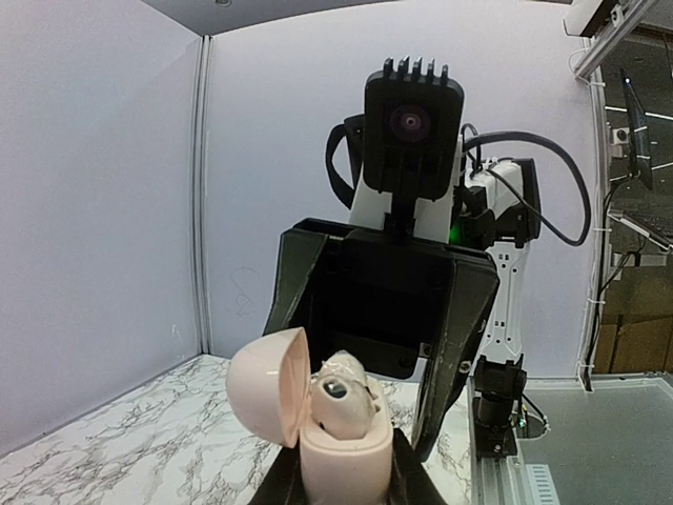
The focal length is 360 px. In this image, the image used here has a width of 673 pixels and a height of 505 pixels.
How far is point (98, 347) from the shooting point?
2.038 feet

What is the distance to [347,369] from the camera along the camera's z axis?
76mm

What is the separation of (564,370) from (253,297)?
811 mm

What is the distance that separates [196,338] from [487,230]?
2.966 ft

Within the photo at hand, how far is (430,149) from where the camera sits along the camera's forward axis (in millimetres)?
132

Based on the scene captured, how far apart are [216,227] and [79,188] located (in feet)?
1.36

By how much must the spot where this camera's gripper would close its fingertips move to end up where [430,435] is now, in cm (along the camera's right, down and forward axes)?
(2.5, -0.1, 0.2)

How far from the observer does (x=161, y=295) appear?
822 millimetres

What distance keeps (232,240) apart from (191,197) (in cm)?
17.8

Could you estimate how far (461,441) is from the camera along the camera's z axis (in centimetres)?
52.3

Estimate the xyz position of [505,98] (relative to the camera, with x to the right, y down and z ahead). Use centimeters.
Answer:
(35.9, -35.6, 67.5)

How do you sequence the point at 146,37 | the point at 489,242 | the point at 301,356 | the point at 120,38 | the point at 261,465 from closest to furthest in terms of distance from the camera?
1. the point at 301,356
2. the point at 489,242
3. the point at 261,465
4. the point at 120,38
5. the point at 146,37

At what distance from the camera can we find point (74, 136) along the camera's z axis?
1.765ft

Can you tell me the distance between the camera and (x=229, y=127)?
0.90 metres

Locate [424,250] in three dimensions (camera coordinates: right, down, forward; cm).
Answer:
(3.6, -0.4, 15.4)

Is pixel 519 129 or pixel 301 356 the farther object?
pixel 519 129

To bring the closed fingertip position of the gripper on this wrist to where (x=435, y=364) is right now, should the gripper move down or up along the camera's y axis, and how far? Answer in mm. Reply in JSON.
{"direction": "up", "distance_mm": 18}

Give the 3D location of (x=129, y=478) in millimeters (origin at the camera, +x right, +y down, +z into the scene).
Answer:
(-319, 327, 394)

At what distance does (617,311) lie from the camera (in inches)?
76.47

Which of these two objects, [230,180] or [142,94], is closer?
[142,94]

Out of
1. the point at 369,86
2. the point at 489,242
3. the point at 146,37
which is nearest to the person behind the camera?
the point at 369,86

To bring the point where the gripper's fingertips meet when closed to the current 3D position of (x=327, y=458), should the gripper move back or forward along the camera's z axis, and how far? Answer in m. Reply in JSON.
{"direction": "back", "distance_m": 0.030}

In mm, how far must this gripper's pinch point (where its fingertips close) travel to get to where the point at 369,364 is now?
81

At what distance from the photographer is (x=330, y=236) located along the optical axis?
0.16 metres

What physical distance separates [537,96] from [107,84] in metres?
0.95

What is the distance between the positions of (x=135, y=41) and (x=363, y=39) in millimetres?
560

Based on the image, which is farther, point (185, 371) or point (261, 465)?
point (185, 371)
